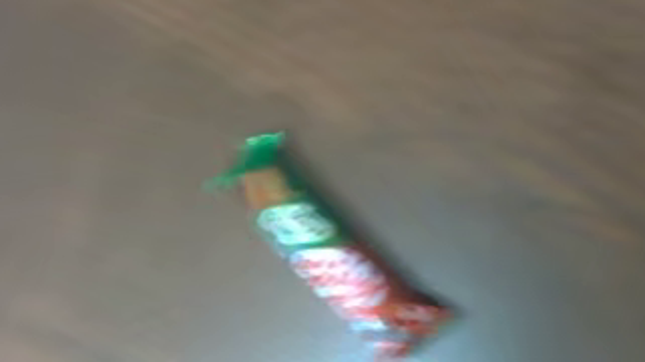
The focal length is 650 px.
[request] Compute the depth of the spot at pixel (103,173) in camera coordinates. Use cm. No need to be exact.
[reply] 42 centimetres
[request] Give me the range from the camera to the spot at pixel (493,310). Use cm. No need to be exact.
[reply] 31 centimetres
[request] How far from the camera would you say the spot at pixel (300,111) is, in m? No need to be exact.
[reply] 0.37 metres
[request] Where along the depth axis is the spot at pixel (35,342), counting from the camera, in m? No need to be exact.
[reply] 0.43 metres
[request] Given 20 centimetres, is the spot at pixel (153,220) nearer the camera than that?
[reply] No
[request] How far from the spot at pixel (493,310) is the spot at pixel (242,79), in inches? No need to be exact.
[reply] 8 inches
